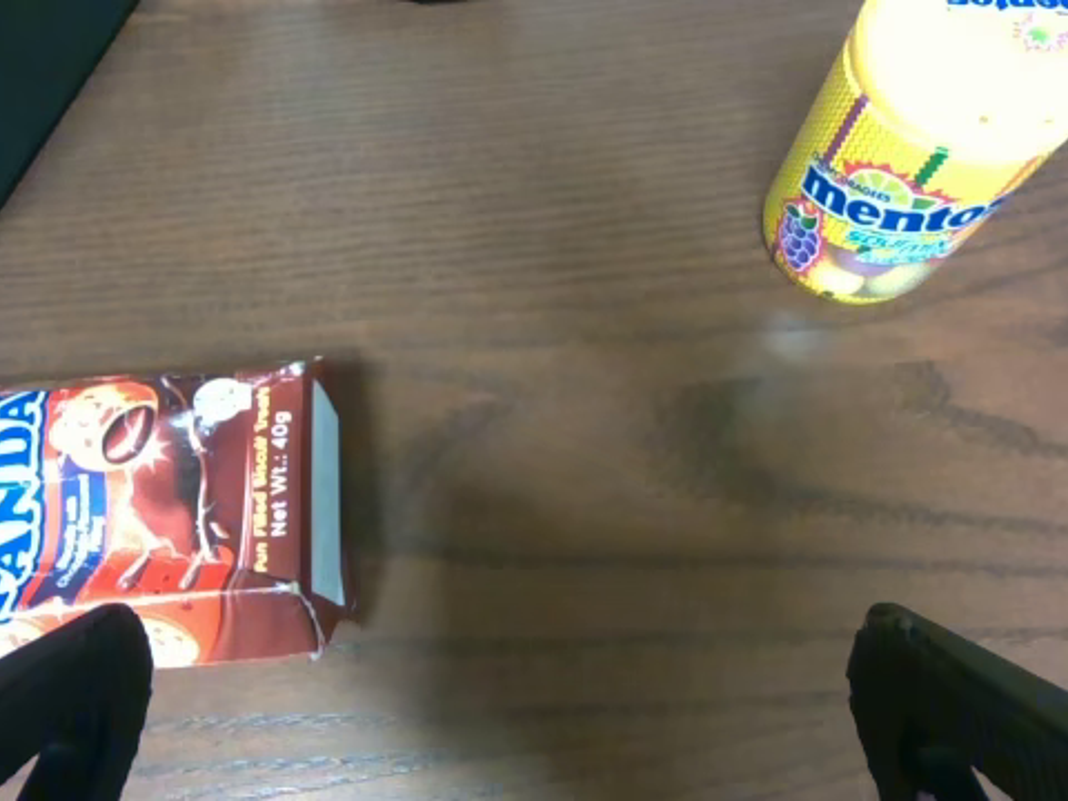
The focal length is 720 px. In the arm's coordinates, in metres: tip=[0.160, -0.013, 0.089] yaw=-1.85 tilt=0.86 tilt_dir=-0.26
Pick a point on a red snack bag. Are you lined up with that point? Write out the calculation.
Red snack bag: at (10, 508)
Spot straight below the gripper: (502, 696)
Gap right in the picture ≈ -0.112 m
Gap up in the picture ≈ 0.036 m
Picture right, in the arm's axes = (cos(yaw), sin(yaw)) = (cos(-1.85), sin(-1.85)) = (-0.276, -0.961)
Picture up, in the arm's axes = (-sin(yaw), cos(yaw)) = (0.961, -0.276)
Move = gap right × picture right + gap up × picture up = -0.112 × (-0.276, -0.961) + 0.036 × (0.961, -0.276) = (0.066, 0.098) m
Goal = tip + move = (0.160, -0.013) + (0.066, 0.098) = (0.226, 0.085) m
Length of the move = √(0.066² + 0.098²) = 0.118 m
Lined up (within 0.02 m)? 0.118 ≥ 0.02, so no
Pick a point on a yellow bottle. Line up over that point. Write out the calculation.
Yellow bottle: at (971, 78)
Spot straight below the gripper: (502, 696)
Gap right in the picture ≈ 0.102 m
Gap up in the picture ≈ 0.120 m
Picture right, in the arm's axes = (cos(yaw), sin(yaw)) = (cos(-1.85), sin(-1.85)) = (-0.276, -0.961)
Picture up, in the arm's axes = (-sin(yaw), cos(yaw)) = (0.961, -0.276)
Move = gap right × picture right + gap up × picture up = 0.102 × (-0.276, -0.961) + 0.120 × (0.961, -0.276) = (0.087, -0.131) m
Goal = tip + move = (0.160, -0.013) + (0.087, -0.131) = (0.247, -0.144) m
Length of the move = √(0.087² + (-0.131)²) = 0.157 m
Lined up already (within 0.02 m)? 0.157 ≥ 0.02, so no
